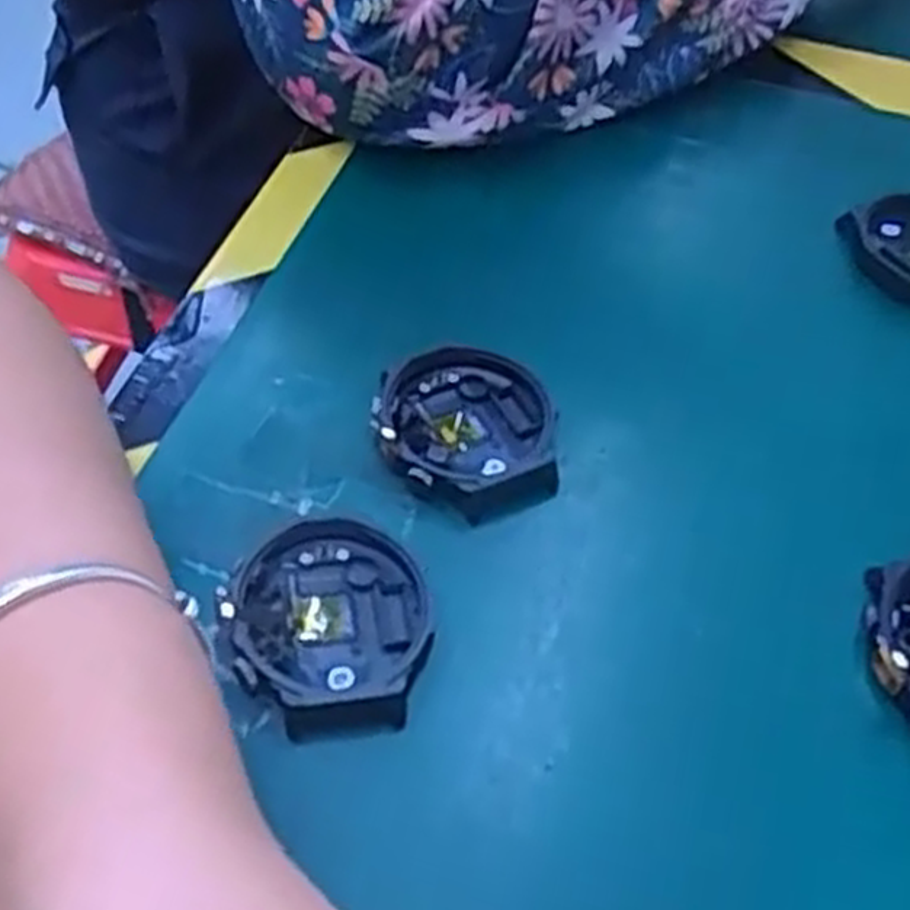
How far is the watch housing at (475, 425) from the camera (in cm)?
32.3
